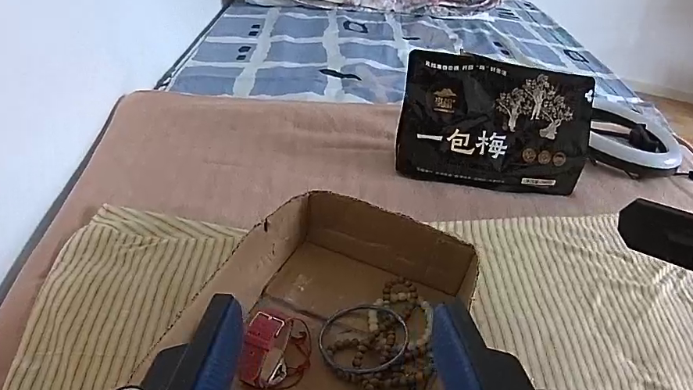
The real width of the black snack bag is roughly 15.2 centimeters.
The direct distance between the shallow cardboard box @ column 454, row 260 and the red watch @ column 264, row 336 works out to 17.9 centimeters.
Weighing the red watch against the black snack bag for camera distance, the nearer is the red watch.
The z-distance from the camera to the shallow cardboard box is 39.9 centimeters.
